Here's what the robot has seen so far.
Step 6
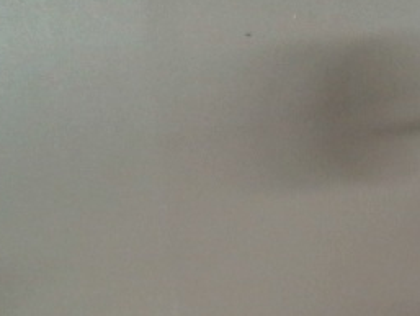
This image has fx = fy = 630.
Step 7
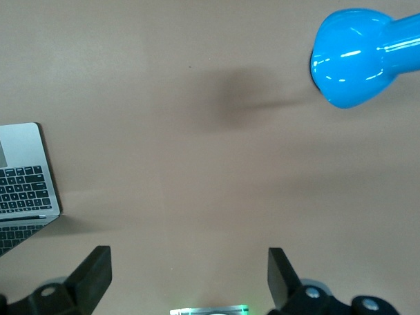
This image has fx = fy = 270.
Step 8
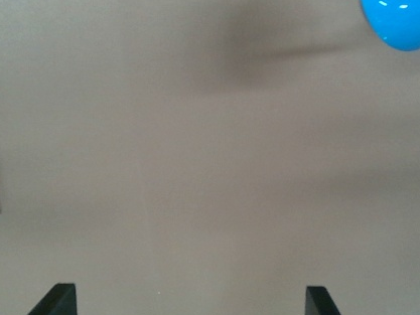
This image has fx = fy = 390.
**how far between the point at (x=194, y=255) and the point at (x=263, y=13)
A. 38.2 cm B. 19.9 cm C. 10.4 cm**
A.

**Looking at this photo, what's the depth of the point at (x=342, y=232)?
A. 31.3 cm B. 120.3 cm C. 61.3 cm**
C.

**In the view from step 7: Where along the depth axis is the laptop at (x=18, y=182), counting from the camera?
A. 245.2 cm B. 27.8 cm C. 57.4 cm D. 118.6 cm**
C.

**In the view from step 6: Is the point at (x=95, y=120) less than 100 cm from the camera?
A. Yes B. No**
A.

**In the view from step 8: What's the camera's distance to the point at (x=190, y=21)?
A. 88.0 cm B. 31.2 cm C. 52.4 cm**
C.

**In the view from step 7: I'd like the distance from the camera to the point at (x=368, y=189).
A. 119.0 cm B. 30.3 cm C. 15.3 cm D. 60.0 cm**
D.

